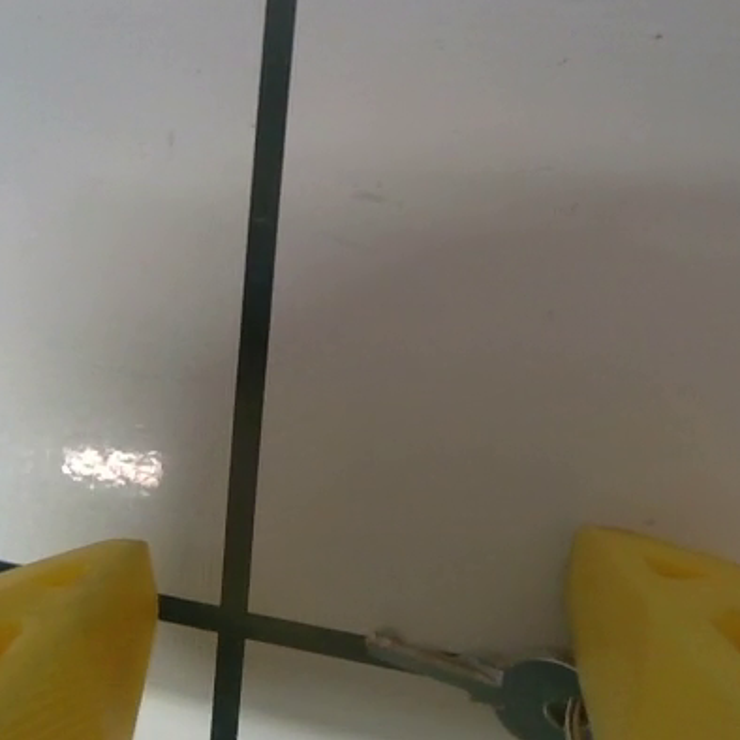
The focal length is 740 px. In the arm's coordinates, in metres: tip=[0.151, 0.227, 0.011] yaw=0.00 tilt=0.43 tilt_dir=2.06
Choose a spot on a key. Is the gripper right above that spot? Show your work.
Key: at (536, 701)
Where the gripper would land: (368, 559)
Offset right in the image ≈ 0.021 m
Offset up in the image ≈ -0.018 m
Image right, in the arm's axes = (cos(yaw), sin(yaw)) = (cos(0.00), sin(0.00)) = (1.000, 0.000)
Image up, in the arm's axes = (-sin(yaw), cos(yaw)) = (0.000, 1.000)
Move = offset right × image right + offset up × image up = 0.021 × (1.000, 0.000) + (-0.018) × (0.000, 1.000) = (0.021, -0.018) m
New position = tip + move = (0.151, 0.227) + (0.021, -0.018) = (0.172, 0.209) m
Length of the move = √(0.021² + (-0.018)²) = 0.028 m
Lined up (within 0.02 m)? 0.028 ≥ 0.02, so no
